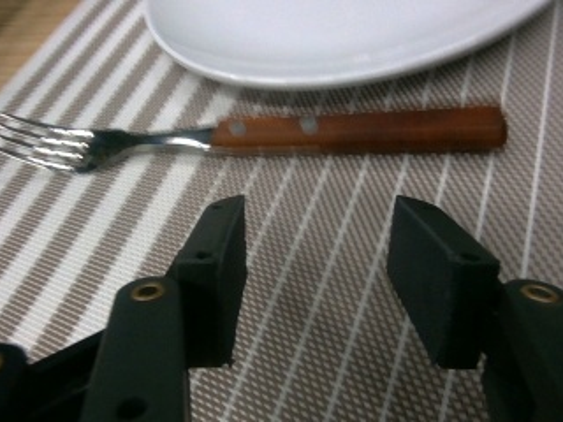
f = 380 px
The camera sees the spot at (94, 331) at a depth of 13 cm.
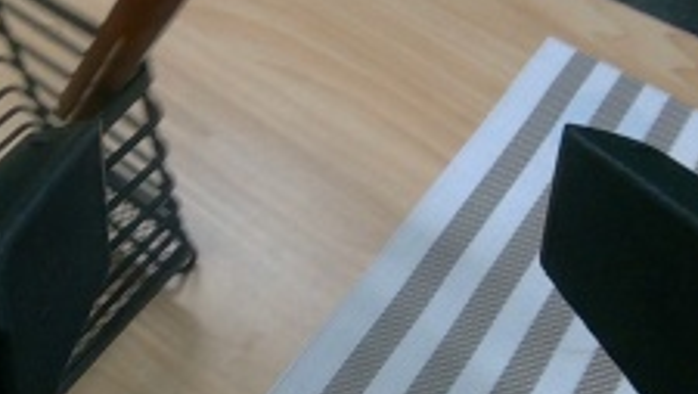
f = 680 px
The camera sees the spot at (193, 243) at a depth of 27 cm.
